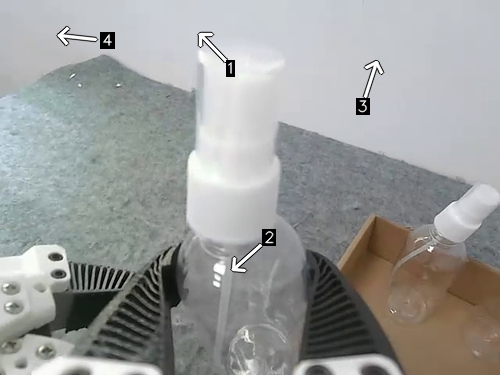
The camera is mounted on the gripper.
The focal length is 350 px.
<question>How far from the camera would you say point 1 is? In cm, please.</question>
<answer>Approximately 54.0cm</answer>
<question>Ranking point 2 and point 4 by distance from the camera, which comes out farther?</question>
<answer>Point 4</answer>
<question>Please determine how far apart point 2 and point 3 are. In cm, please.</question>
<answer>Approximately 40.0cm</answer>
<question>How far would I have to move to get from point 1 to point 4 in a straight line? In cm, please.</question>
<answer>Approximately 38.3cm</answer>
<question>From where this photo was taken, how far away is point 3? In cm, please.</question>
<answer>Approximately 42.7cm</answer>
